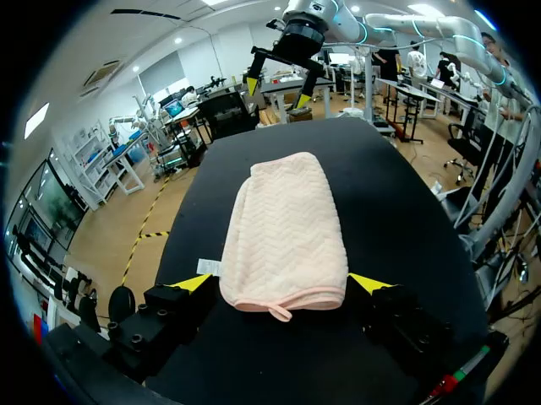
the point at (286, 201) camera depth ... 35.1 centimeters
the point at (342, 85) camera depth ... 311.0 centimeters
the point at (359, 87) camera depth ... 272.0 centimeters
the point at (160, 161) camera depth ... 208.5 centimeters
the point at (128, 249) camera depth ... 139.5 centimeters
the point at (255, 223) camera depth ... 34.2 centimeters
